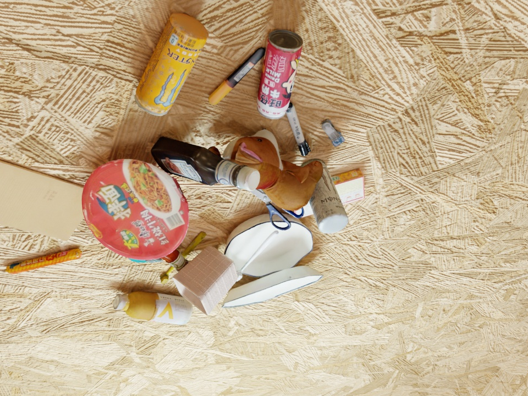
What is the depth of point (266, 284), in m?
1.225
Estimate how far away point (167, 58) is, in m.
0.701
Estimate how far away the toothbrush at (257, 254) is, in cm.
110.9
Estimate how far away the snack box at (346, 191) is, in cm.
106.4
